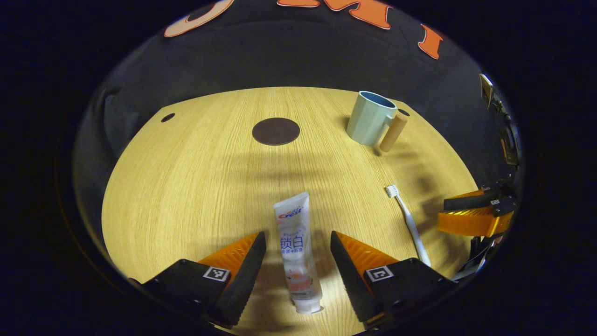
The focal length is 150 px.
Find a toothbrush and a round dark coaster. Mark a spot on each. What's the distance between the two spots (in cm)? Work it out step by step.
Toothbrush: at (406, 221), depth ≈ 17.6 cm
Round dark coaster: at (275, 131), depth ≈ 28.4 cm
Offset across the image ≈ 28.5 cm
Depth offset = 28.4 - 17.6 = 10.8 cm
Straight-line distance = √(offset across the image² + depth offset²) = √(28.5² + 10.8²) = 30.5 cm
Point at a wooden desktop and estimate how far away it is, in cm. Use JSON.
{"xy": [196, 177], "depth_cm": 20.0}
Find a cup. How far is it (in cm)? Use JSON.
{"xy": [371, 117], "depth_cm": 23.3}
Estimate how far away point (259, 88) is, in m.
0.450
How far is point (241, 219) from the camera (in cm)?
17.0
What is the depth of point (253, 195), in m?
0.193
